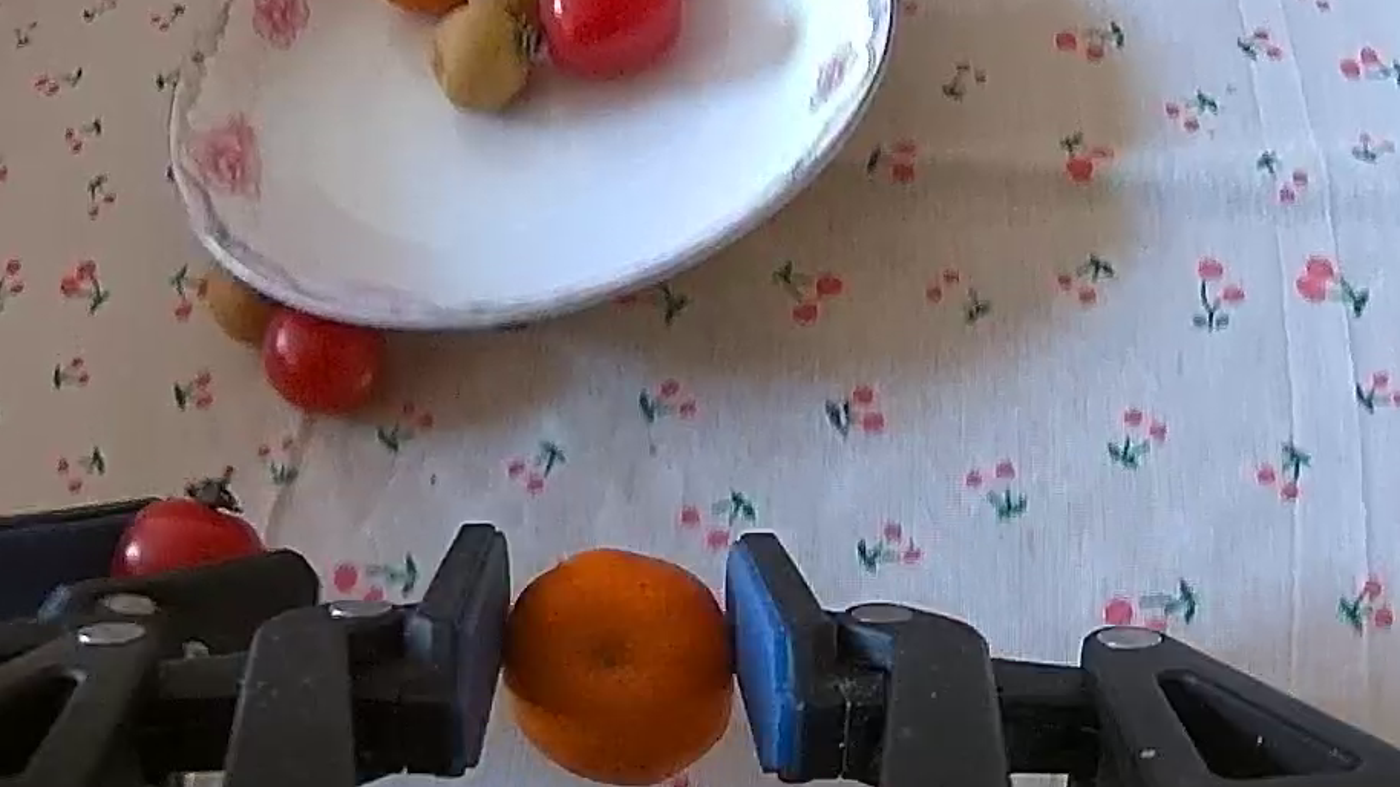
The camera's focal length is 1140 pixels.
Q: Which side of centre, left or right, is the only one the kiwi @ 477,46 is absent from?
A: right
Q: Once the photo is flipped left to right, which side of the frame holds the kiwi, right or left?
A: right
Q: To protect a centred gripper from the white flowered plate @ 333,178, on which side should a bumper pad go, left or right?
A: left
